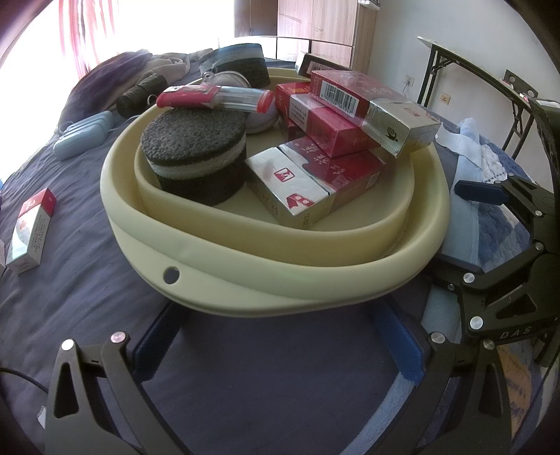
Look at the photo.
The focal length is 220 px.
Q1. What's the as-the-crow-flies distance from the spot at pixel <265, 100> to the cream basin at <280, 280>? Report lengths in centimeters. Digits only.
A1. 10.5

Q2. depth from camera for the spot at pixel <207, 246>
Report lengths in centimeters. Digits only.
A2. 7.7

